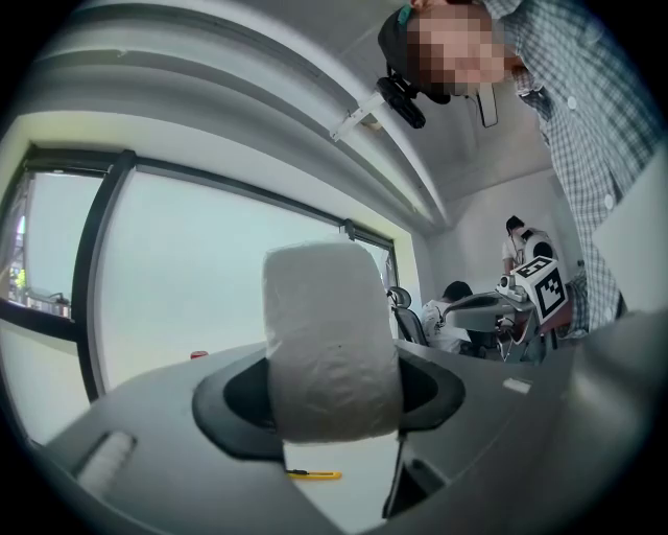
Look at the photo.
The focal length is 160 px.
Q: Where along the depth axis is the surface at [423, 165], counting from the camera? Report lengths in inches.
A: Looks like 41.8 inches.
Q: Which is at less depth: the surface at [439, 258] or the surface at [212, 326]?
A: The surface at [212, 326], it seems.
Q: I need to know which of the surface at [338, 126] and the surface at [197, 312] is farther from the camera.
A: That would be the surface at [338, 126].
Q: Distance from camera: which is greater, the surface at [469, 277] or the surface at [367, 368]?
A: That's the surface at [469, 277].
